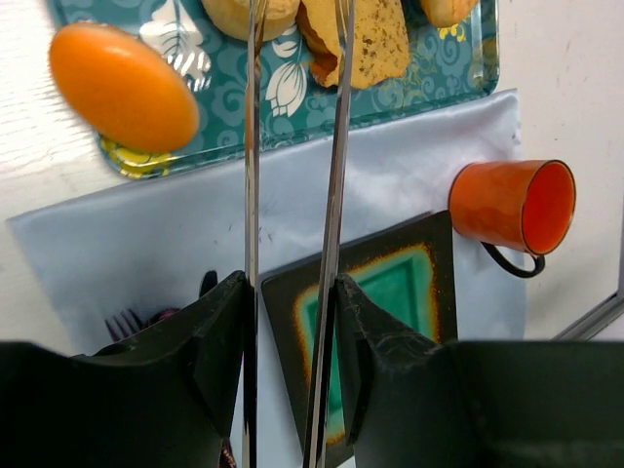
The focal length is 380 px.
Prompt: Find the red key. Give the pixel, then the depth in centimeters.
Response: There isn't a red key in this view.

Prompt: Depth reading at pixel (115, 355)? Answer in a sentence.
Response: The depth of pixel (115, 355) is 7.0 centimeters.

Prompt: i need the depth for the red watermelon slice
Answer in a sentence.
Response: I can't spot any red watermelon slice.

